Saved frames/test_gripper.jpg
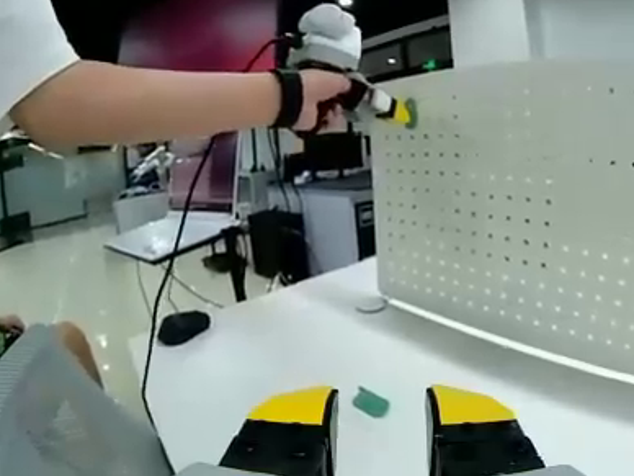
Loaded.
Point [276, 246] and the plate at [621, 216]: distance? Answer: About 265.1 centimeters
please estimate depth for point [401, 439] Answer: About 29.0 centimeters
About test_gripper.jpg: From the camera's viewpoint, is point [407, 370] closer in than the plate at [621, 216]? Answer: No
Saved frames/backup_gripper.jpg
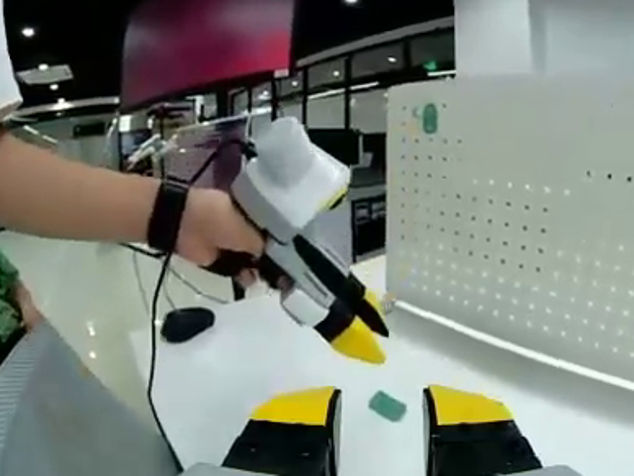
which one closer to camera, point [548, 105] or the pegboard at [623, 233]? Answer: The pegboard at [623, 233]
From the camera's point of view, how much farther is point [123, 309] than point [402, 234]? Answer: About 168.4 centimeters
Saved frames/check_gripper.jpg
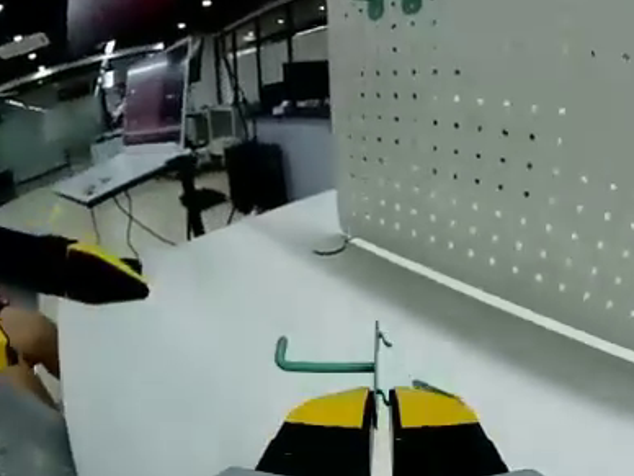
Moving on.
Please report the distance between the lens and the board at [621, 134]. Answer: About 17.2 centimeters
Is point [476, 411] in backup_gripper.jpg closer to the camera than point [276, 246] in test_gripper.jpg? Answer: Yes
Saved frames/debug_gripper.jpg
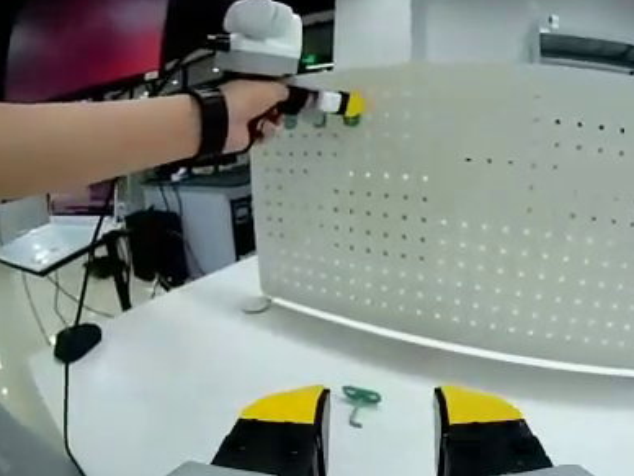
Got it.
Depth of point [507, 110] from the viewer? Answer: About 31.8 centimeters
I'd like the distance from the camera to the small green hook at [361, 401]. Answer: About 35.3 centimeters
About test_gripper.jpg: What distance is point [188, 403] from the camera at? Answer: About 37.0 centimeters
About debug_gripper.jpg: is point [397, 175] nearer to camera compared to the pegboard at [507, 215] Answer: No
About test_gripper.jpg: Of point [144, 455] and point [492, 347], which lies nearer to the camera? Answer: Point [144, 455]
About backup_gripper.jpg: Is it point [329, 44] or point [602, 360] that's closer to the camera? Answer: Point [602, 360]
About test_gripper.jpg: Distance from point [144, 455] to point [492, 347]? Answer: About 44.6 centimeters
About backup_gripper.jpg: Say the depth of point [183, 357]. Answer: About 45.6 centimeters
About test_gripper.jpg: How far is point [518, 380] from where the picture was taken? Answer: About 33.2 centimeters
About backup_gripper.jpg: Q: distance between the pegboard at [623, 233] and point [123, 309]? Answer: About 270.2 centimeters
